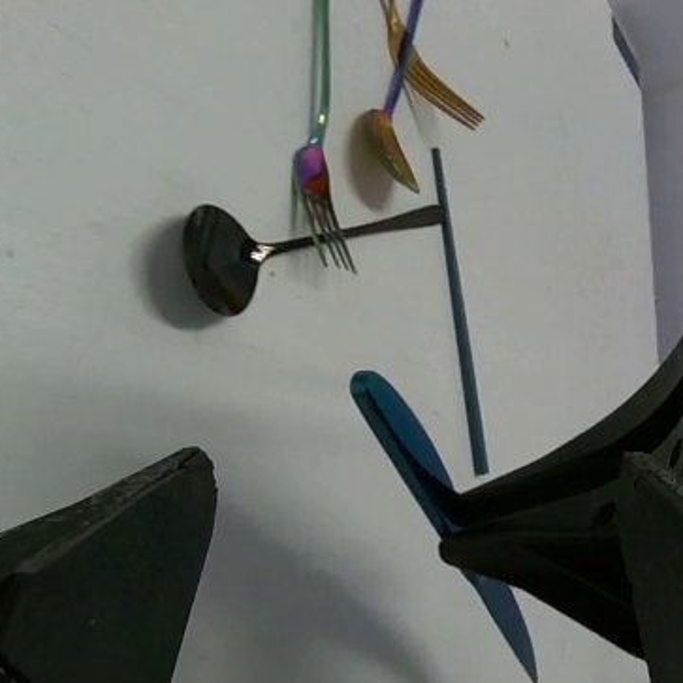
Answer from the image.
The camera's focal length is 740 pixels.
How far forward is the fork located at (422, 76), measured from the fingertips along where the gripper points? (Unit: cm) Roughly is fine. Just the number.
31
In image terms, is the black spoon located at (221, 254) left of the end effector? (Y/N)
Y
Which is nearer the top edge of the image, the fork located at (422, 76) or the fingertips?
the fork located at (422, 76)
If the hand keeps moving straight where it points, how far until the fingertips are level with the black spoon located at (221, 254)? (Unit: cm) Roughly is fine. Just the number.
11
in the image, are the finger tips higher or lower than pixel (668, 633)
higher
